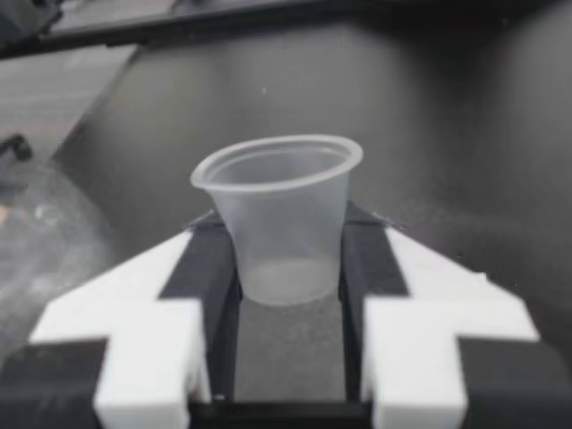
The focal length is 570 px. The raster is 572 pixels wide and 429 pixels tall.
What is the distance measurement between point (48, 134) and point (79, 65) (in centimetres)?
14.8

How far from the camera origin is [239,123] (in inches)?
17.12

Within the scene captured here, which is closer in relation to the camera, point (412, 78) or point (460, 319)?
point (460, 319)

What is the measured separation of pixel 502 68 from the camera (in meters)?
0.41

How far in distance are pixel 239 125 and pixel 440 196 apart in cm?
17.5

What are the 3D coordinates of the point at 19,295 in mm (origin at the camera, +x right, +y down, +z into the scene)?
(-153, 42, 330)

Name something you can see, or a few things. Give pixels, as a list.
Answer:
- cup (279, 191)

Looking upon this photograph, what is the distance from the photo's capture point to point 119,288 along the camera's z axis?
0.252 ft

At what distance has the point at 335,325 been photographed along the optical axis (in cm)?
26.7

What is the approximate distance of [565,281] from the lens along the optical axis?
0.26 metres

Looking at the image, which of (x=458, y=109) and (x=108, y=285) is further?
(x=458, y=109)

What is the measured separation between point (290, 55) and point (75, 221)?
244 mm

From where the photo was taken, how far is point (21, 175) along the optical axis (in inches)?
17.50

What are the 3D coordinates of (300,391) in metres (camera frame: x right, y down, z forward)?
(0.007, 0.072, 0.244)

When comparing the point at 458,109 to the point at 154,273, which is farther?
the point at 458,109

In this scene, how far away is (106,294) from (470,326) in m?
0.05

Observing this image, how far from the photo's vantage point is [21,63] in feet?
2.14

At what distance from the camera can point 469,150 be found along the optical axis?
34.7cm
